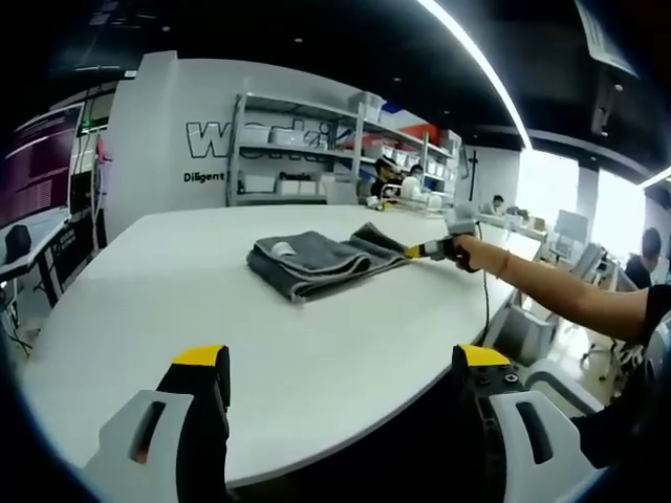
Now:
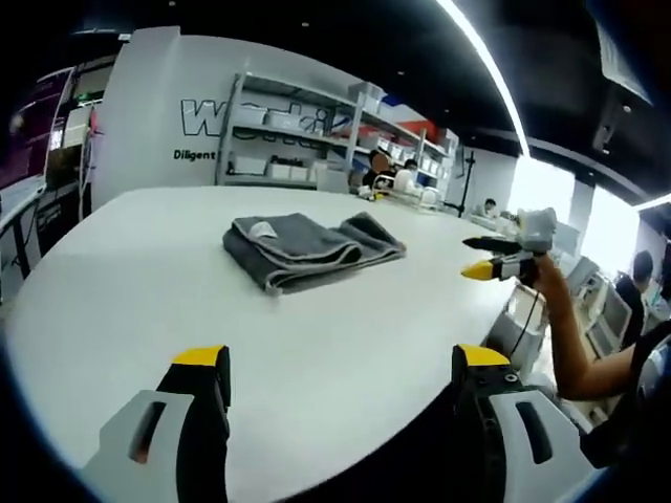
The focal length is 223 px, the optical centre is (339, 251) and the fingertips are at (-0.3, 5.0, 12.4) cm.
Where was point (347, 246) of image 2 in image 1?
[358, 257]
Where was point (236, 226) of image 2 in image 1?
[258, 247]
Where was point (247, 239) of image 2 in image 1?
[271, 258]
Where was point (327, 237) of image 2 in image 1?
[340, 250]
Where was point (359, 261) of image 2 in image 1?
[369, 269]
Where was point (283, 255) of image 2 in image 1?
[303, 269]
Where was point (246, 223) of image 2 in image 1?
[267, 244]
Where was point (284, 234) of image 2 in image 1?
[302, 251]
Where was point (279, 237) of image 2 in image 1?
[298, 254]
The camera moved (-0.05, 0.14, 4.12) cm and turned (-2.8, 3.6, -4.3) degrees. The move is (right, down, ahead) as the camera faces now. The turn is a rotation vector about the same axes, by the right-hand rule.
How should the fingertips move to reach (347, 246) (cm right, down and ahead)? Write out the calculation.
In image 1: (358, 257)
Lens distortion: small
Corrected for the turn = (358, 257) rotated by (2.8, -3.6, 4.3) degrees = (344, 247)
Shift in x = 344 − 347 = -3 px, too small to triangulate
Estimated depth ≈ 33.3 cm
Right of the camera = (x − centre x) × depth / focal length = (347 − 339) × 33.3 / 223 = 1.2 cm
Down from the camera = (y − centre y) × depth / focal length = (246 − 251) × 33.3 / 223 = -0.7 cm
From the fingertips = (right, down, depth) − fingertips = (1.2, -0.7, 33.3) − (-0.3, 5.0, 12.4) = (1.5, -5.7, 20.9) cm
Between the fingers? no
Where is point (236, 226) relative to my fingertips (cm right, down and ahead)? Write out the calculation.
In image 1: (258, 247)
Lens distortion: small
Corrected for the turn = (258, 247) rotated by (2.8, -3.6, 4.3) degrees = (242, 229)
Shift in x = 242 − 236 = 6 px, too small to triangulate
Estimated depth ≈ 32.1 cm
Right of the camera ≈ -16.1 cm
Down from the camera ≈ -3.9 cm
From the fingertips = (right, down, depth) − fingertips = (-16.1, -3.9, 32.1) − (-0.3, 5.0, 12.4) = (-15.8, -8.9, 19.7) cm
Between the fingers? no
